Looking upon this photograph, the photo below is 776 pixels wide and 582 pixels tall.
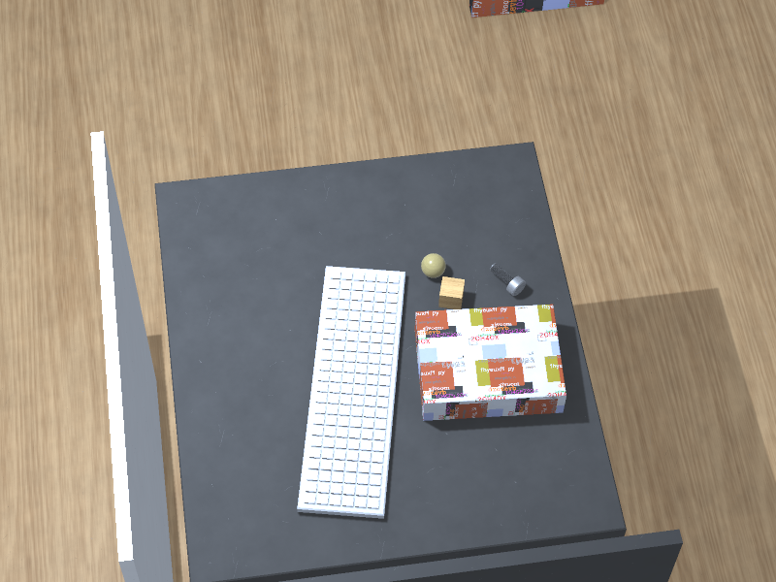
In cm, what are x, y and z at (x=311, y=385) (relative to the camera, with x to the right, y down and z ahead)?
(-11.8, 14.7, 263.4)

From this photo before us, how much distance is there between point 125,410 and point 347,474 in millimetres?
345

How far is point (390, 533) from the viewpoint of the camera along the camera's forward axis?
2514 mm

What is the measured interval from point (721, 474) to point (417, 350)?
0.946m

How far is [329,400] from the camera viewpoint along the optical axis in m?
2.615

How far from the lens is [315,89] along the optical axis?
3838 millimetres

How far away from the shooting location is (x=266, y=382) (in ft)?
8.692

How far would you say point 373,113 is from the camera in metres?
3.804

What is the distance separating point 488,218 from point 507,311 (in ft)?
0.738

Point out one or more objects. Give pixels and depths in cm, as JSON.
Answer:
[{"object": "keyboard", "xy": [352, 394], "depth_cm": 262.4}, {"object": "box", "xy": [489, 362], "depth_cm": 260.8}]

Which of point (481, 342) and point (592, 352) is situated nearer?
point (481, 342)

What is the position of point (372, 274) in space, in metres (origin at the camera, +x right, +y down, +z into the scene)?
(-0.024, -0.027, 2.740)

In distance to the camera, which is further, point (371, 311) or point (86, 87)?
point (86, 87)

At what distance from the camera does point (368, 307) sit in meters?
2.706

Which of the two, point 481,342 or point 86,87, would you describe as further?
point 86,87

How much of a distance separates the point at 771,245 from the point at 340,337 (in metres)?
1.315

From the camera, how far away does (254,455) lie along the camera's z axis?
2.581 metres

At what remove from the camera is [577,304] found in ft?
11.612
